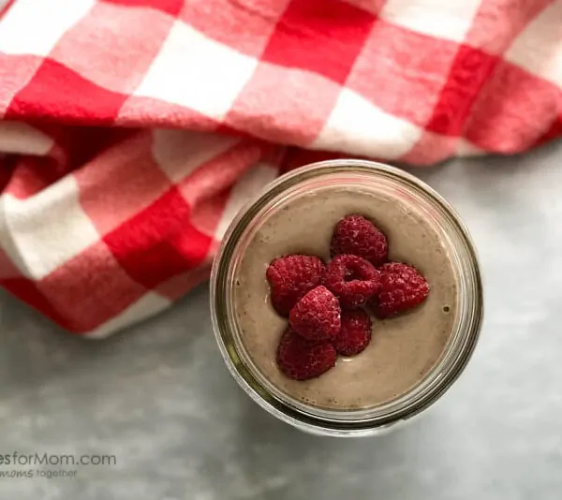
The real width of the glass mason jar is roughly 88 millimeters.
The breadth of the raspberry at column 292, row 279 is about 19 millimeters.
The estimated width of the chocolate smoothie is 71 millimeters.
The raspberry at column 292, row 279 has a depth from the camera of 384 millimeters.
